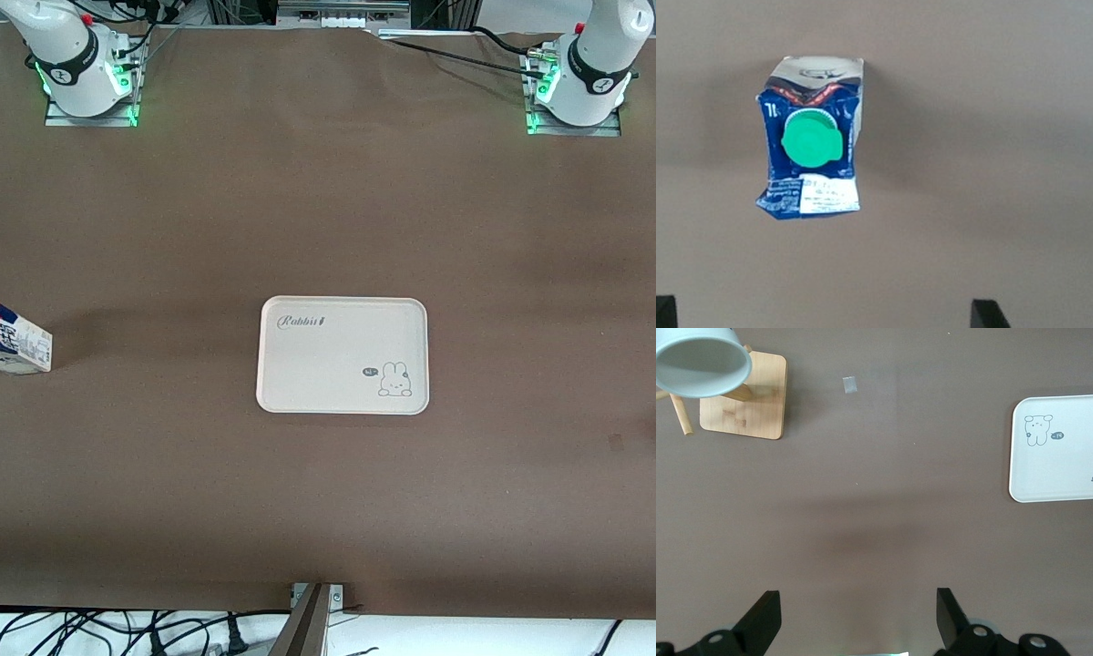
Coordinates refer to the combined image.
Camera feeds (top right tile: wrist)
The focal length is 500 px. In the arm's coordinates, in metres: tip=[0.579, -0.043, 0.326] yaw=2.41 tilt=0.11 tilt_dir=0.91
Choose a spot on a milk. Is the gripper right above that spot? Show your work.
Milk: pixel (810, 151)
Going straight down, the gripper lands at: (840, 166)
Gap right in the picture: about -0.018 m
Gap up in the picture: about 0.012 m
Picture right, in the arm's axes = (cos(yaw), sin(yaw)) = (cos(2.41), sin(2.41)) = (-0.744, 0.668)
Picture up, in the arm's axes = (-sin(yaw), cos(yaw)) = (-0.668, -0.744)
Move = gap right * picture right + gap up * picture up = -0.018 * (-0.744, 0.668) + 0.012 * (-0.668, -0.744) = (0.005, -0.021) m
Goal = tip + move = (0.579, -0.043) + (0.005, -0.021) = (0.584, -0.064) m
Distance to move = sqrt(0.005^2 + (-0.021)^2) = 0.022 m
Lined up (within 0.02 m)? 0.022 >= 0.02, so no
